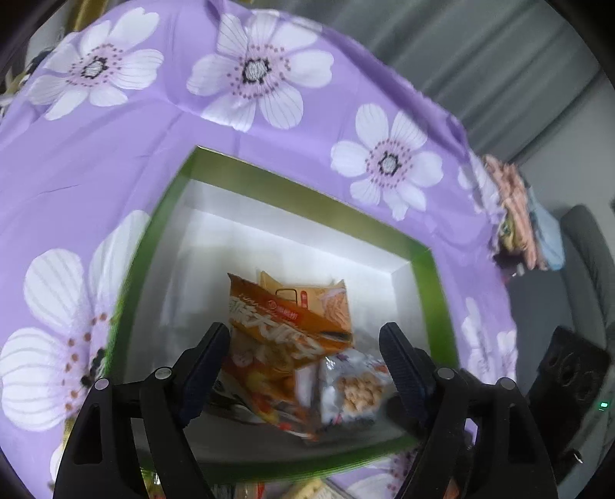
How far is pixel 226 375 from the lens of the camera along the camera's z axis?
0.120m

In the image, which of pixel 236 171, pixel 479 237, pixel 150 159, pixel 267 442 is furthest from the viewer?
pixel 479 237

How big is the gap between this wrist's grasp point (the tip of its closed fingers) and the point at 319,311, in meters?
0.050

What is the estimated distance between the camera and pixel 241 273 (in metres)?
0.194

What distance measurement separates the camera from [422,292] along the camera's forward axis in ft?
0.817

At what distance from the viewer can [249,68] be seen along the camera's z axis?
0.260m

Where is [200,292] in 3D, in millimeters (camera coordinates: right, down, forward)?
(-80, 23, 167)

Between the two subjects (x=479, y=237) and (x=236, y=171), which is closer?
(x=236, y=171)

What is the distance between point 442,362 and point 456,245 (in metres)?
0.368

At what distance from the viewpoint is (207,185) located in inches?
6.91

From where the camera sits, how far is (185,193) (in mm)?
169

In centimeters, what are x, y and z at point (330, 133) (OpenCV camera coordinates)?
(4.3, -22.1, 36.2)

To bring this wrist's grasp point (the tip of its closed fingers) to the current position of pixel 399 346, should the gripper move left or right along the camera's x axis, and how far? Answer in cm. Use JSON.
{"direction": "right", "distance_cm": 4.0}

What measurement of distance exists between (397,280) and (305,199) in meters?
0.169

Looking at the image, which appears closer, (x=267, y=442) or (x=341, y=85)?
(x=267, y=442)

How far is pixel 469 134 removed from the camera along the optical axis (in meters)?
0.798

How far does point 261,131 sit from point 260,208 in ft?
0.733

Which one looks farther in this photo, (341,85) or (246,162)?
(341,85)

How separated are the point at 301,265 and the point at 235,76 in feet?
0.981

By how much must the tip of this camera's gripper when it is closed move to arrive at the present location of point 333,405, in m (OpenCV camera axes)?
(0.020, 0.065, 0.012)

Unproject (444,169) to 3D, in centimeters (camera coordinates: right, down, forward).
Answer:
(29.6, -19.8, 41.5)

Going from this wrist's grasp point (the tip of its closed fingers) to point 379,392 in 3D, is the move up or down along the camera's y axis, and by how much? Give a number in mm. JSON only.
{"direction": "down", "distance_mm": 61}

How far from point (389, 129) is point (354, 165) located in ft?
0.332

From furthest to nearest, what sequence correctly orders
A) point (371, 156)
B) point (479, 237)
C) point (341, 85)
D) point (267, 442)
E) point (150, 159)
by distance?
point (479, 237)
point (371, 156)
point (341, 85)
point (150, 159)
point (267, 442)

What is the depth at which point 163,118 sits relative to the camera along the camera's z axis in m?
0.228

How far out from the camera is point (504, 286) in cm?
56.8

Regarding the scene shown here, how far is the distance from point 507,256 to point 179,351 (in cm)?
91.1
